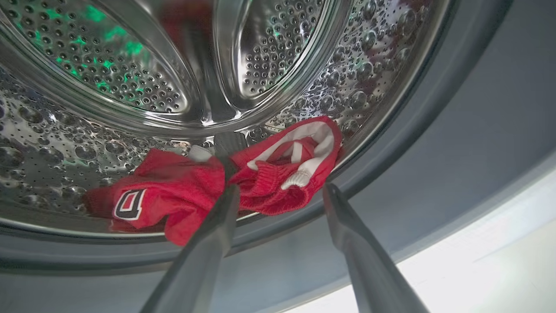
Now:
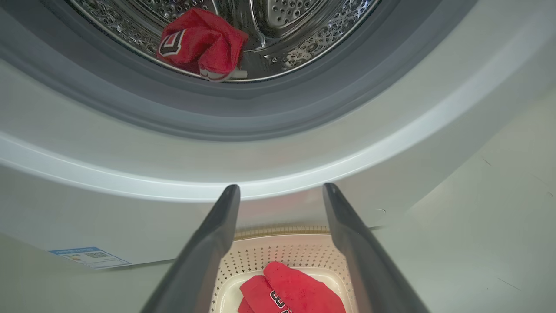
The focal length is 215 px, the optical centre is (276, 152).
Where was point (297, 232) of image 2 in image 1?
out of view
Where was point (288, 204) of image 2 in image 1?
out of view
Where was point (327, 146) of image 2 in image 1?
out of view
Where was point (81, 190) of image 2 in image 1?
out of view
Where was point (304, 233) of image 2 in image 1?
out of view
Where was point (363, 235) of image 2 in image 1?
on the gripper
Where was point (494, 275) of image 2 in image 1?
out of view
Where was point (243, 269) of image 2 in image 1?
out of view
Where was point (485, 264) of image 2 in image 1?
out of view
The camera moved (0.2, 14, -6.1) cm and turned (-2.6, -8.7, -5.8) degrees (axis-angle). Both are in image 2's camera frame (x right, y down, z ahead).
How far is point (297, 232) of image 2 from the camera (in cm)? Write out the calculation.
In image 1: out of view, so can't triangulate
Estimated depth: about 29.4 cm
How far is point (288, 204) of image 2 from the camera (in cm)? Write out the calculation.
In image 1: out of view, so can't triangulate
Estimated depth: about 26.0 cm
